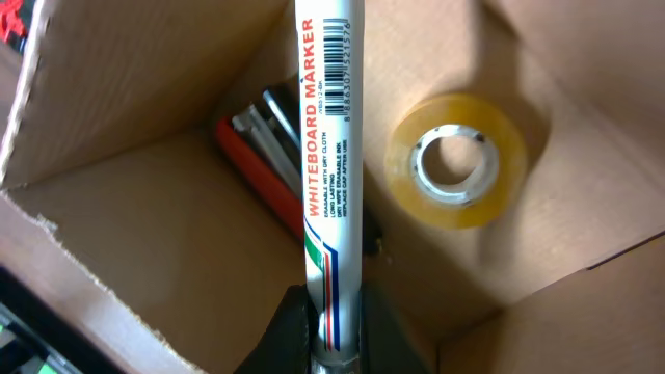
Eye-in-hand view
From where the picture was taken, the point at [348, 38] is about 62 millimetres away.
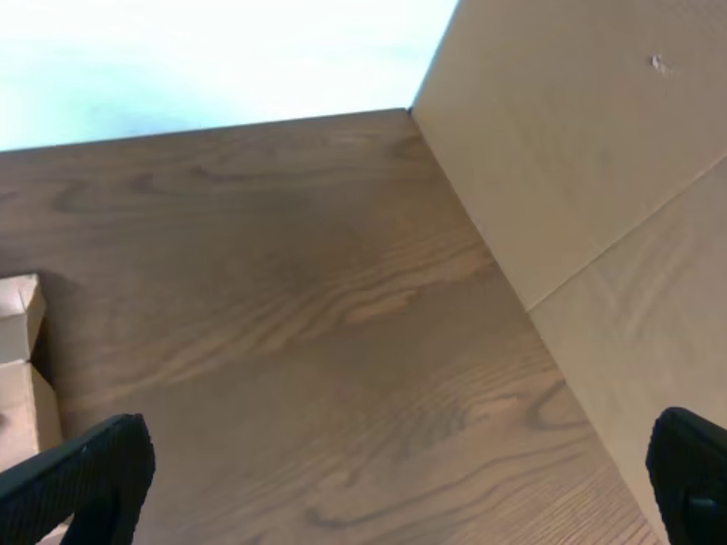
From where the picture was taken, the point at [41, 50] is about 544 millimetres away.
